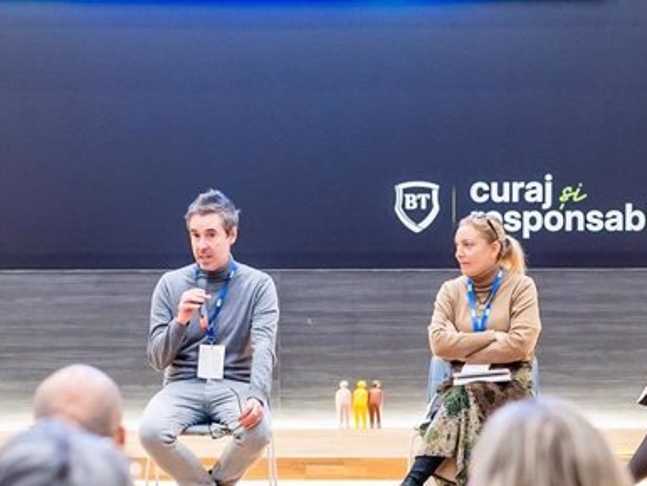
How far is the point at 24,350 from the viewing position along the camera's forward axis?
6951 millimetres

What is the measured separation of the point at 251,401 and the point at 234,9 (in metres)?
3.09

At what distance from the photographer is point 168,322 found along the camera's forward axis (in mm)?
5130

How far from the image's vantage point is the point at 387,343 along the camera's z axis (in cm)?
712

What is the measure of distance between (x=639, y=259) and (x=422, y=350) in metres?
1.31

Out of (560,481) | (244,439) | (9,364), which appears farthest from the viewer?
(9,364)

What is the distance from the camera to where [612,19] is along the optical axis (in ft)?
23.7

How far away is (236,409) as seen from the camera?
4965 mm

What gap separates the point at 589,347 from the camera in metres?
7.13

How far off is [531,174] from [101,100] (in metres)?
2.43

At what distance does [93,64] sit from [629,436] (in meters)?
3.49

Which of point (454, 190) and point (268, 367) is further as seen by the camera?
point (454, 190)

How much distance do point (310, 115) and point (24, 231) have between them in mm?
1708

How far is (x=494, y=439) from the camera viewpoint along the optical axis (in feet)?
5.35

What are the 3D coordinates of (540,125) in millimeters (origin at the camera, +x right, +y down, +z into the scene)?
(1207, -654, 7232)

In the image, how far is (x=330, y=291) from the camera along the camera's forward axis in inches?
280

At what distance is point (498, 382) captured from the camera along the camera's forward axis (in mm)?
4835

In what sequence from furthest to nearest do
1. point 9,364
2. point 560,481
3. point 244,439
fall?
point 9,364 > point 244,439 > point 560,481

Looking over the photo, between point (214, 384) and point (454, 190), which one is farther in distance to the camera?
point (454, 190)

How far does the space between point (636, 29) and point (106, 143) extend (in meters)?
3.00

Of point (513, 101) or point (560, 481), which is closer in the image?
point (560, 481)

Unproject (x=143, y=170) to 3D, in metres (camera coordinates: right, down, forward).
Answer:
(-1.00, -0.40, 7.11)

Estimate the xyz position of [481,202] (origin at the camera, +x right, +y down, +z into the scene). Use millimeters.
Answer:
(879, -224, 7206)
